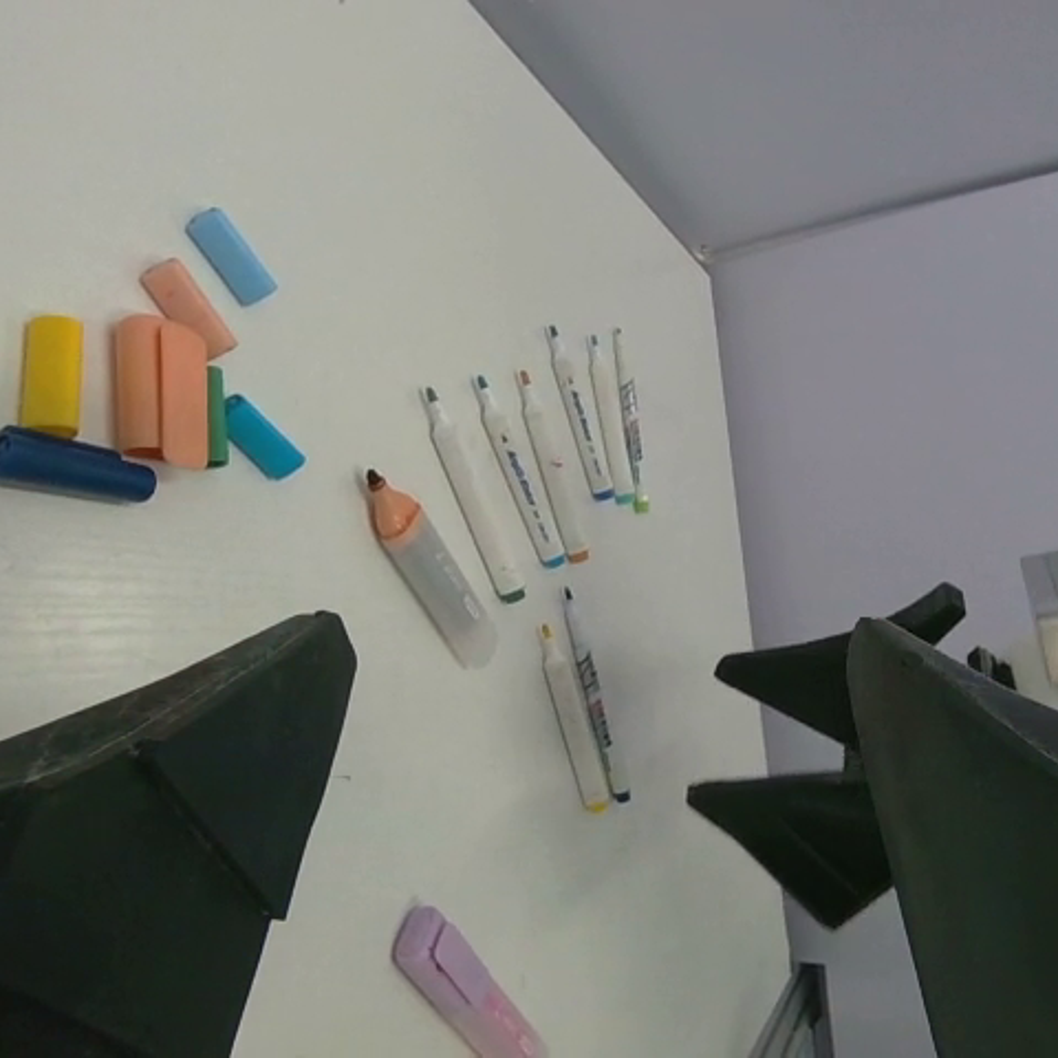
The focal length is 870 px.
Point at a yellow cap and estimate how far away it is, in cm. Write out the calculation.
Pixel: (51, 336)
Edge pixels: (48, 432), (54, 315)
Apparent span = sqrt((54 - 48)^2 + (432 - 315)^2) = 117 px
Actual span: about 3.1 cm
Distance = focal length * actual span / apparent span = 870 * 3.1 / 117 = 23.1 cm
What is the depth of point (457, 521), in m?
0.395
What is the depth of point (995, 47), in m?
0.633
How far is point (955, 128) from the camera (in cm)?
74.5
